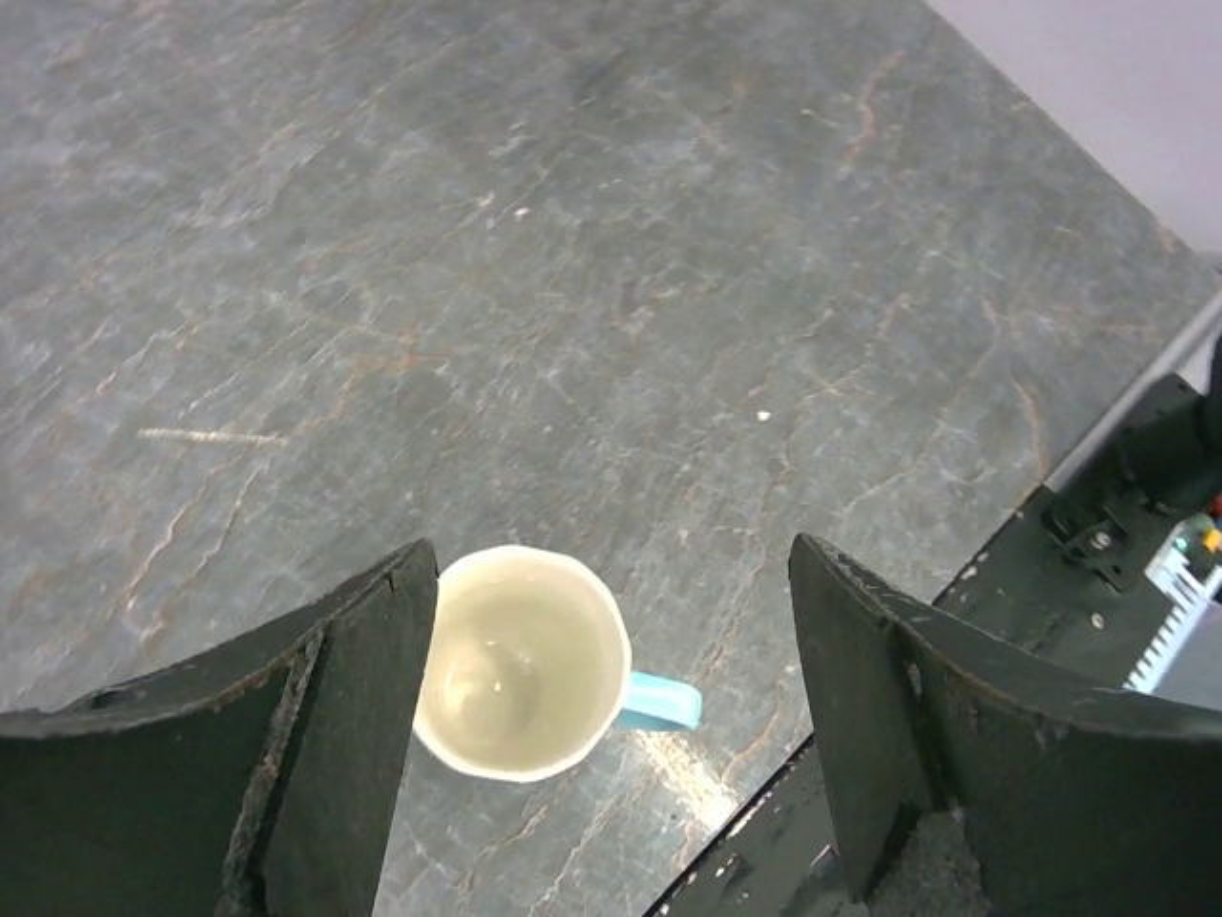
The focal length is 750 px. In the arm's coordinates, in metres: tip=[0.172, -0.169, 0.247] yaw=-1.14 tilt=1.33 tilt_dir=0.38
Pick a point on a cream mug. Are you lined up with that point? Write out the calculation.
Cream mug: pixel (527, 669)
Where the gripper would land, going straight down: (509, 704)
Gap right in the image: about 0.007 m
Gap up in the image: about 0.015 m
Image right, in the arm's axes = (cos(yaw), sin(yaw)) = (cos(-1.14), sin(-1.14)) = (0.418, -0.909)
Image up, in the arm's axes = (-sin(yaw), cos(yaw)) = (0.909, 0.418)
Move = gap right * image right + gap up * image up = 0.007 * (0.418, -0.909) + 0.015 * (0.909, 0.418) = (0.017, 0.000) m
New position = tip + move = (0.172, -0.169) + (0.017, 0.000) = (0.189, -0.169) m
Length of the move = sqrt(0.017^2 + 0.000^2) = 0.017 m
Lined up (within 0.02 m)? 0.017 < 0.02, so yes
